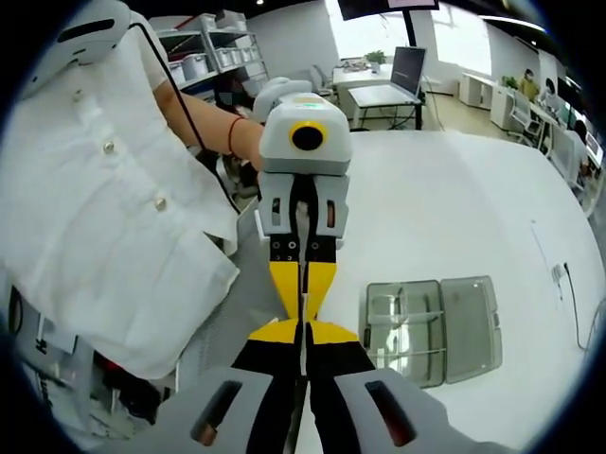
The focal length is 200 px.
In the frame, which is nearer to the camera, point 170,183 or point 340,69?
point 170,183

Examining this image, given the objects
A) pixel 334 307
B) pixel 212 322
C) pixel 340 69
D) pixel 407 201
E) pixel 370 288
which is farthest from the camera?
pixel 340 69

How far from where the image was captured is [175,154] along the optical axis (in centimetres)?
18.9

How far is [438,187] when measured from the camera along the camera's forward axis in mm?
420

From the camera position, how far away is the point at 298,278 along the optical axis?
0.139m

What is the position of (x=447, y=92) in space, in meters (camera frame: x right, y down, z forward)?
(3.340, -3.245, 2.883)

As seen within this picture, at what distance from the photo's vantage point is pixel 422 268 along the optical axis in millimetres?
312

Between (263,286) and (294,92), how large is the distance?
255 mm

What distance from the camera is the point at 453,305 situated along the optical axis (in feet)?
0.755

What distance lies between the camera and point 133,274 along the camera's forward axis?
0.127 metres

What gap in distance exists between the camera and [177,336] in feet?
0.516

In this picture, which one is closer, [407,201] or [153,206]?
[153,206]

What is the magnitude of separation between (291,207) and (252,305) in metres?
0.171

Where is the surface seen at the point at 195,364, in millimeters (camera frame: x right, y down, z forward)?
(-123, 152, 165)

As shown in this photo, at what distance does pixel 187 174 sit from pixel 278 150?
133 millimetres

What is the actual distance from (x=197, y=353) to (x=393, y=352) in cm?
26.9

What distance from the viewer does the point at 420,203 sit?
40.4cm
